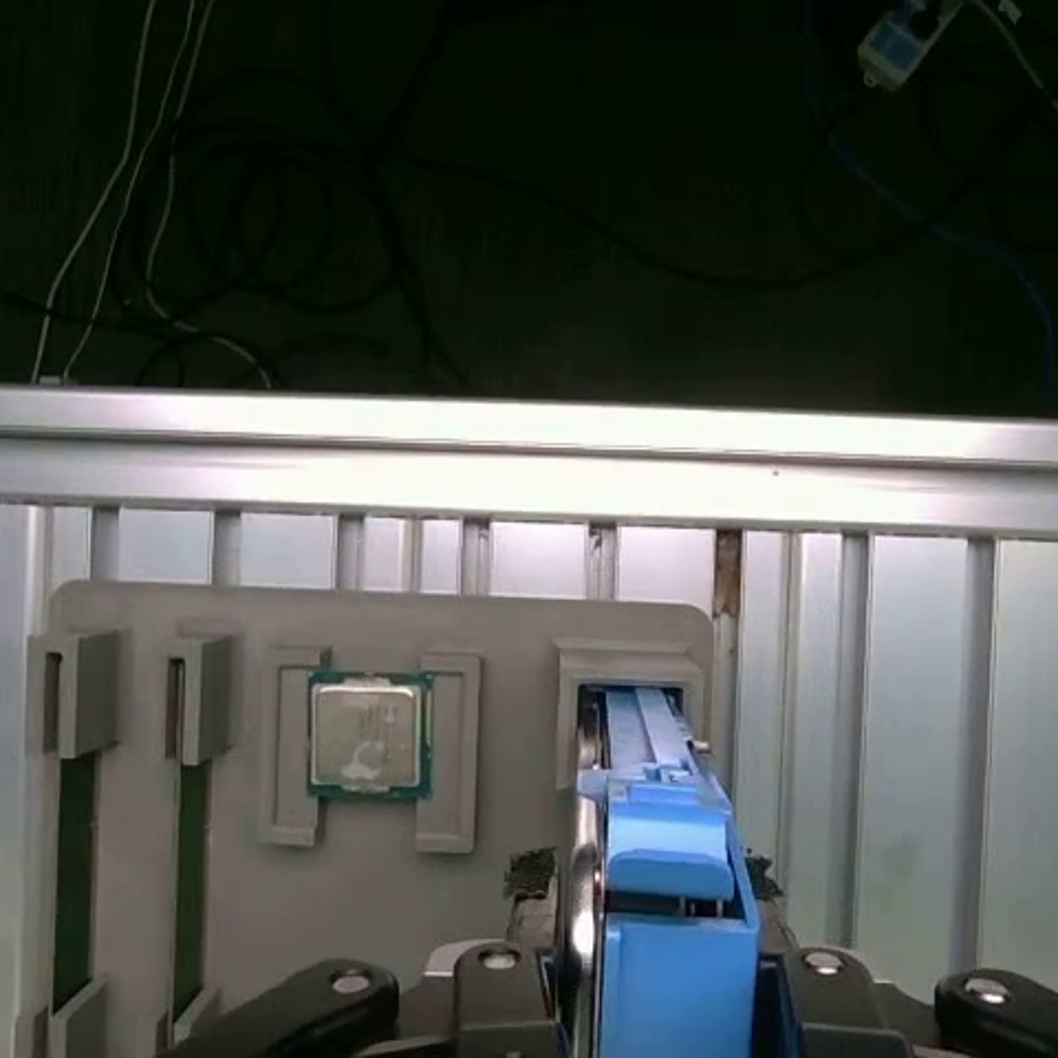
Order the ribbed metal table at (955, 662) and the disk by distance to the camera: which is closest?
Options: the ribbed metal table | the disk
the disk
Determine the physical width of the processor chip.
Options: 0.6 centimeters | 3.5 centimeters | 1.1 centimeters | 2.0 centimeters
3.5 centimeters
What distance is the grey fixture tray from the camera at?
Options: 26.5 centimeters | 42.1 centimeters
26.5 centimeters
